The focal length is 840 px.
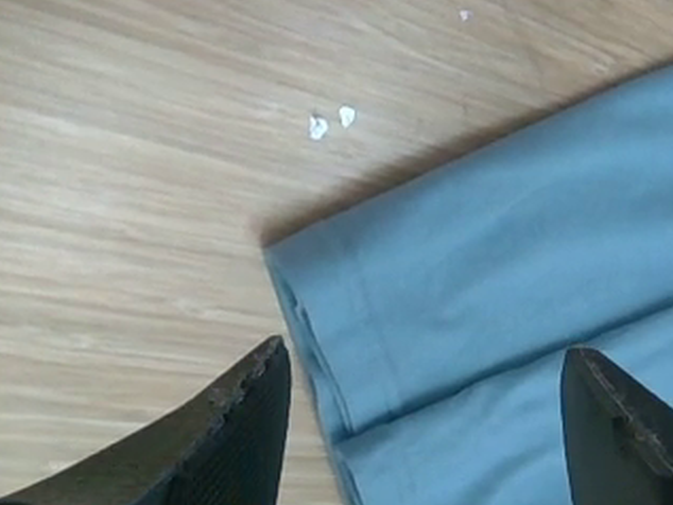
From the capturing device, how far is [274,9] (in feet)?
0.832

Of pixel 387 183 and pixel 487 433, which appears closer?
pixel 387 183

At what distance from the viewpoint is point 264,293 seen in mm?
299

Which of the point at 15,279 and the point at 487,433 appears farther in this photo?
the point at 487,433

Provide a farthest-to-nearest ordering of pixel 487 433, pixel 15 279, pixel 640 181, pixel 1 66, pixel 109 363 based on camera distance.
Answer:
pixel 487 433
pixel 640 181
pixel 109 363
pixel 15 279
pixel 1 66

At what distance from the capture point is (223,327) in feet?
0.984

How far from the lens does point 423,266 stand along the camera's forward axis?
0.316 m

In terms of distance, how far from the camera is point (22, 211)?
0.847 ft

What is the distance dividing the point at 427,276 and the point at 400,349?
3.3cm

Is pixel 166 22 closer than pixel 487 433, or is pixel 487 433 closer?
pixel 166 22

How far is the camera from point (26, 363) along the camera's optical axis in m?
0.282

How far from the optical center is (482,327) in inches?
13.43

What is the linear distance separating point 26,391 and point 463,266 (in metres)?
0.159

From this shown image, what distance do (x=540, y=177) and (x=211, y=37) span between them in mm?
135

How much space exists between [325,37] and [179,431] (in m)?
0.182

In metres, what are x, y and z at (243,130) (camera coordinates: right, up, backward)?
(-0.029, 0.038, -0.268)

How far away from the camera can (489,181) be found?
30.7 centimetres

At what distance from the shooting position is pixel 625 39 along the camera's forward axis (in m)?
0.298

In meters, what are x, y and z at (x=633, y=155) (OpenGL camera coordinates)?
(0.120, 0.039, -0.324)

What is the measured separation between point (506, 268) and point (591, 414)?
0.219m

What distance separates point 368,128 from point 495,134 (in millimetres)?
50

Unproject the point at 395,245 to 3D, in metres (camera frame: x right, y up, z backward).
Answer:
(0.022, 0.003, -0.307)

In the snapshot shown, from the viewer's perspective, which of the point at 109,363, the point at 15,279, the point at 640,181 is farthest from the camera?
the point at 640,181
